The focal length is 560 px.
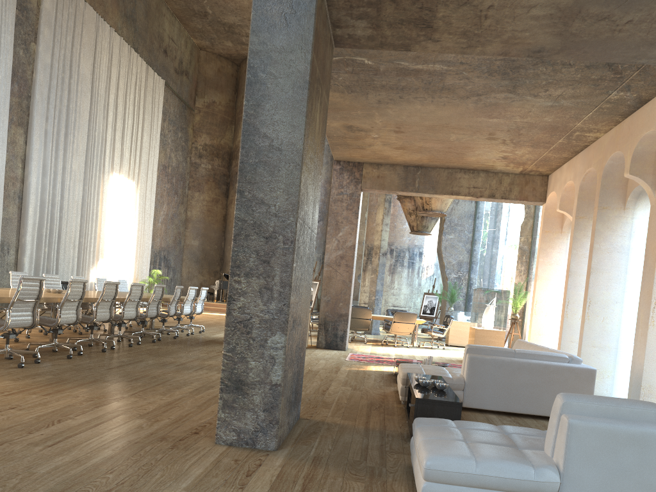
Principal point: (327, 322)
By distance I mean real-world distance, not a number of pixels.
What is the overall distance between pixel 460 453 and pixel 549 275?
9191 mm

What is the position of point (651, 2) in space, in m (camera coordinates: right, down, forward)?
(2.16, -2.13, 3.76)

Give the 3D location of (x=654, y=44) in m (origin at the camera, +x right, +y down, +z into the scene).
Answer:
(2.50, -2.12, 4.31)

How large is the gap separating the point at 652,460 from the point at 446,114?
6.43 m

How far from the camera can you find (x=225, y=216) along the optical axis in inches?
1069

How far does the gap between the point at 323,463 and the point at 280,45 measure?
2834mm

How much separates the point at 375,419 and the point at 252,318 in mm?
1928

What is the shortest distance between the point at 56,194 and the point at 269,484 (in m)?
14.6

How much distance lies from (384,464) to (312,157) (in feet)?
7.59

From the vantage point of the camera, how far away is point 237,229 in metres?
3.90

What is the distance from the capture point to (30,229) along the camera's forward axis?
14.4 metres

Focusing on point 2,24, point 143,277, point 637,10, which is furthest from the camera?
point 143,277

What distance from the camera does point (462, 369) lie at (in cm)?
630

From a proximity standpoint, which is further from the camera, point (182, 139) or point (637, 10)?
point (182, 139)

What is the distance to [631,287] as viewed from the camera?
28.8m

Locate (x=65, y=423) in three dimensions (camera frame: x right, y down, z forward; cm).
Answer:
(-193, 74, 415)

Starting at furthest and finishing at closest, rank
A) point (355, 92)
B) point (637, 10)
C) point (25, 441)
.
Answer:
1. point (355, 92)
2. point (637, 10)
3. point (25, 441)

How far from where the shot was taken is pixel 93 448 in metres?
3.62

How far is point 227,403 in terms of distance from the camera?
396cm

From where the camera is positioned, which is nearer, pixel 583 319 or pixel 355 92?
pixel 355 92

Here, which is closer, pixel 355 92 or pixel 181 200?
pixel 355 92

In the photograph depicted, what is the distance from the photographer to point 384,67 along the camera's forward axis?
6.65 meters

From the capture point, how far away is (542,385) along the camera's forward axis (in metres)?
6.01
